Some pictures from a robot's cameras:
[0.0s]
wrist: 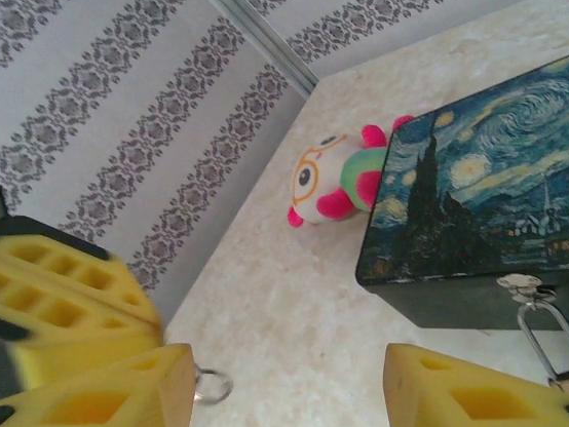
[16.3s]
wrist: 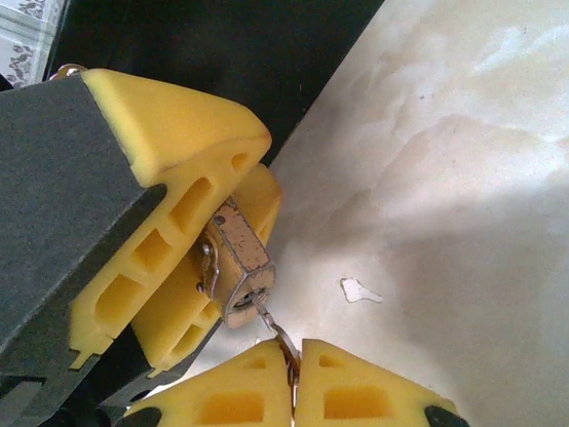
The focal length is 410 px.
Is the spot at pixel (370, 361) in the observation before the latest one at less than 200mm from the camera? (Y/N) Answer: N
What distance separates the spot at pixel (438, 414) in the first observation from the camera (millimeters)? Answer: 64mm, roughly.
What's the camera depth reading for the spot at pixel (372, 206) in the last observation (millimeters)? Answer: That's 122mm.
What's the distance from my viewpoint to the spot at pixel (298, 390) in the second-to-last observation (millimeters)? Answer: Somewhere near 411mm.
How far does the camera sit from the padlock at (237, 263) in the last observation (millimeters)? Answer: Somewhere near 91mm.
